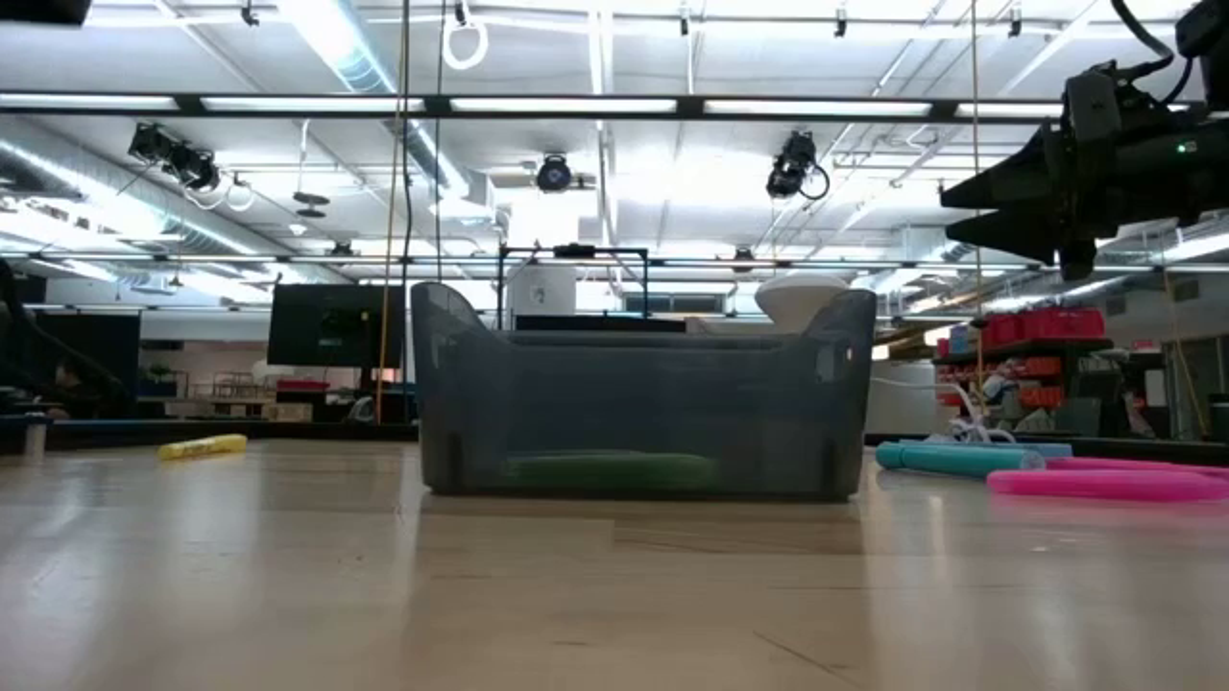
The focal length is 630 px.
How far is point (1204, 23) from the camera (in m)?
0.400
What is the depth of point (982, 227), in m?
0.490
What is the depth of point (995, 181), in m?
0.436
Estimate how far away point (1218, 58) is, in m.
0.392
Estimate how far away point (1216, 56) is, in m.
0.394
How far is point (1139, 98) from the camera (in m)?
0.411
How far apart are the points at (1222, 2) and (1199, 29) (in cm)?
1.8
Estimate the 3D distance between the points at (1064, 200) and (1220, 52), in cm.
11.7
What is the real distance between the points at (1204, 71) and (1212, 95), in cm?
1.6
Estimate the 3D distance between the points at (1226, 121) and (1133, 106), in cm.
4.8
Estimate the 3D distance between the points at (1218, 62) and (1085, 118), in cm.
11.7
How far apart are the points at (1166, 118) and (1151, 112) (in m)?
0.011
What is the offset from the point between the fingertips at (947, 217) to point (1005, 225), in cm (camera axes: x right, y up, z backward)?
4.5, -0.6, -0.1
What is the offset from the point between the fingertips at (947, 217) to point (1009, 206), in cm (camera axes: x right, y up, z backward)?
1.4, -0.3, 5.3
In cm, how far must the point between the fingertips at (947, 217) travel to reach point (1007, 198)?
5.8
